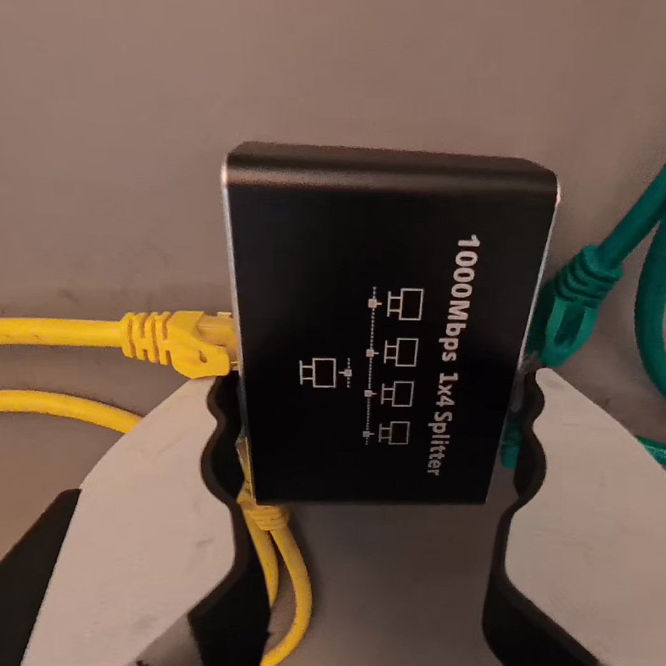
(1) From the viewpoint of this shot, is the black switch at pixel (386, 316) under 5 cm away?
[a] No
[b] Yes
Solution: a
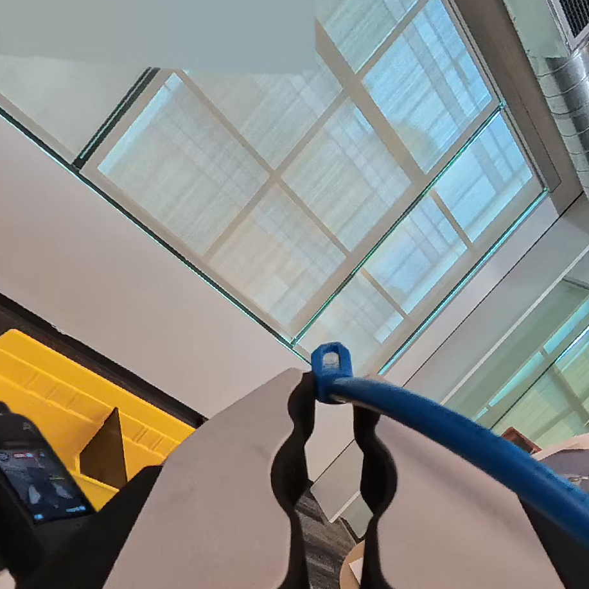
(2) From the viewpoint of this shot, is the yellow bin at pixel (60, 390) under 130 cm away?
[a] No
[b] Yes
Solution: b
